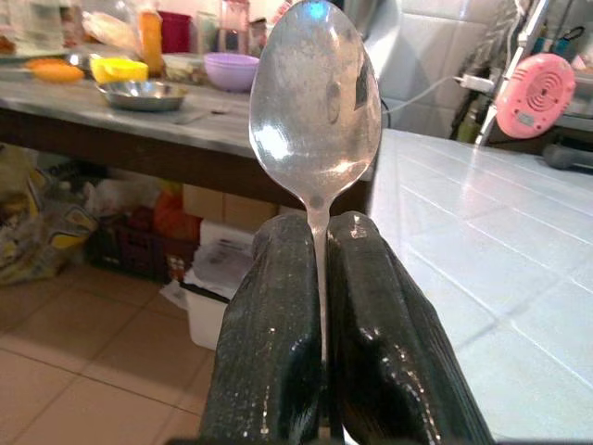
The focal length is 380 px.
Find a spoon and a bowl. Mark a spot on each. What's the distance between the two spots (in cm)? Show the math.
Spoon: pixel (316, 106), depth ≈ 11.5 cm
Bowl: pixel (149, 99), depth ≈ 64.6 cm
Offset in the image plane ≈ 31.2 cm
Depth offset = 64.6 − 11.5 = 53.1 cm
Total distance = √(offset in the image plane² + depth offset²) = √(31.2² + 53.1²) = 61.6 cm
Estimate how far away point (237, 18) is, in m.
1.015
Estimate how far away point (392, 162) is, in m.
0.591
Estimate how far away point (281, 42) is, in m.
0.115
